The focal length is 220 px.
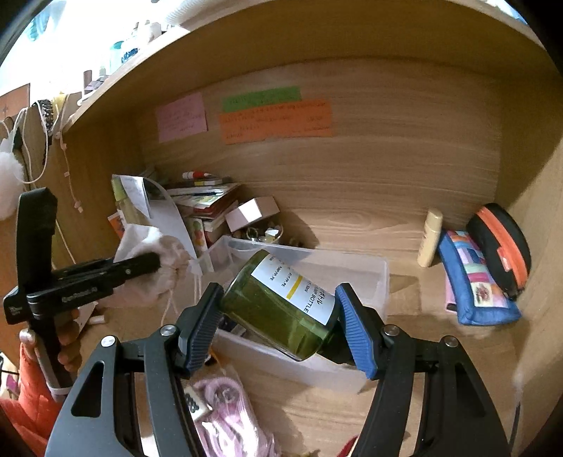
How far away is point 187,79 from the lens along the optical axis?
0.855 feet

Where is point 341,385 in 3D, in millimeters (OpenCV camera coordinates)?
(62, 149, 168)

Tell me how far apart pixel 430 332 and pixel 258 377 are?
229 millimetres

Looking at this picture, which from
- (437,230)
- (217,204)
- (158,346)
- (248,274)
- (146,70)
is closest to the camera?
(158,346)

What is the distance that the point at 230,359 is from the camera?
0.769 feet

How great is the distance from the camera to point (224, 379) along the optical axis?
0.616ft

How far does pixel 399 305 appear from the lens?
26.8cm

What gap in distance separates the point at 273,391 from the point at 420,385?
0.554ft

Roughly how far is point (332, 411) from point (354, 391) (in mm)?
32

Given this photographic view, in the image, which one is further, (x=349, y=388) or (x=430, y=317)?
(x=430, y=317)

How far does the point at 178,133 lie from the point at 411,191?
472 millimetres

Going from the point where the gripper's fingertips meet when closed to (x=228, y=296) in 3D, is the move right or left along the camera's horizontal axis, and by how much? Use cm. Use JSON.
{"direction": "left", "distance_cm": 2.5}

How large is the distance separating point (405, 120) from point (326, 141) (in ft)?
0.450

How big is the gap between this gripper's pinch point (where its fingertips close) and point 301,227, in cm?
30.0

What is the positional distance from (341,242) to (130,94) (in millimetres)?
465

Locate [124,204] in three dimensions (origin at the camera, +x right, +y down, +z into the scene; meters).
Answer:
(-0.293, -0.055, 0.336)

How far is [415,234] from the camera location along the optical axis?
1.133 ft

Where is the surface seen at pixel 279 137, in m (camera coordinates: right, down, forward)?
(0.003, -0.164, 0.346)

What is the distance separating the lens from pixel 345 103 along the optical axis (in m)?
0.281

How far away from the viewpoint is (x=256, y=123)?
1.129 feet

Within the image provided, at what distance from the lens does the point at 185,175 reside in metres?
0.435

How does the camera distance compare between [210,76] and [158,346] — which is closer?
[158,346]

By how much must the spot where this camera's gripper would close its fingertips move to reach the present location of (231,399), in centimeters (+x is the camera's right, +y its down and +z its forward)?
(-4.8, 13.1, 3.9)

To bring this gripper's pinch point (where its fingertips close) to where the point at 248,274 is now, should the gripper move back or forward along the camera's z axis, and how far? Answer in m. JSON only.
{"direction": "back", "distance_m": 0.027}

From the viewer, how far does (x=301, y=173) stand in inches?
14.50

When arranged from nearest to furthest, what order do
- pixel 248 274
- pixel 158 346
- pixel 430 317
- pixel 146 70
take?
pixel 158 346
pixel 248 274
pixel 146 70
pixel 430 317

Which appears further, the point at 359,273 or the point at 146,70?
the point at 359,273
